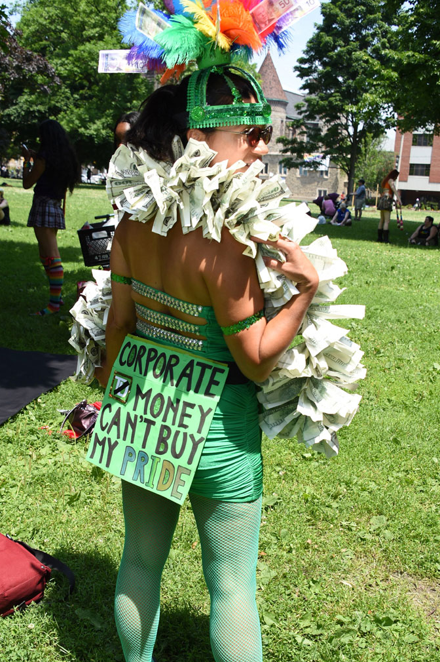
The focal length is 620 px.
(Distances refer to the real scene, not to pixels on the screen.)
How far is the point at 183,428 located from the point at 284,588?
170cm

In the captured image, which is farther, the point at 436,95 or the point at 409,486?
the point at 436,95

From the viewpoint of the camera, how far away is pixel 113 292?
2168 mm

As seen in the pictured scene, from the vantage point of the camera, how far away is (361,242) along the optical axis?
1809cm

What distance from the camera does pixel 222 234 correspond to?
1.78 meters

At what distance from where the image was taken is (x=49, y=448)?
15.1 feet

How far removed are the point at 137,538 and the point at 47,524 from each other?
1.76m

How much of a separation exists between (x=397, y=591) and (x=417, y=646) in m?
0.37

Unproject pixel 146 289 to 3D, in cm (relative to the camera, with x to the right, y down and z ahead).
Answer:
(-23, -13, 199)

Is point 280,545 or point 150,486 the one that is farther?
point 280,545

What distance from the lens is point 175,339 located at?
2.00 metres

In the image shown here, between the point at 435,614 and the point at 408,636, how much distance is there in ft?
0.90

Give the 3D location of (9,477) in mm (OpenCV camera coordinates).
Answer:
(-1433, 997, 4170)

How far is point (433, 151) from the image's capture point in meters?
64.5

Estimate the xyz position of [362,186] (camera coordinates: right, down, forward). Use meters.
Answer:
(6.28, -6.34, 27.46)

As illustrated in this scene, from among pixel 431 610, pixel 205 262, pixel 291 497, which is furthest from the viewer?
pixel 291 497

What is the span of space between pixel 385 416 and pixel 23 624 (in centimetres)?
344

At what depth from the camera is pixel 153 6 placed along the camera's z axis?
2.56 meters

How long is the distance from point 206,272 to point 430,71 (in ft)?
63.8

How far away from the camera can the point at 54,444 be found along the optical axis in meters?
4.67

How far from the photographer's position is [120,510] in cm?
382

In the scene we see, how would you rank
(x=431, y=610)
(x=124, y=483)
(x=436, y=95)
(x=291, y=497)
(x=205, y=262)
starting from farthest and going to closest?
(x=436, y=95)
(x=291, y=497)
(x=431, y=610)
(x=124, y=483)
(x=205, y=262)

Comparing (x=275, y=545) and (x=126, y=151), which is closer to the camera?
(x=126, y=151)
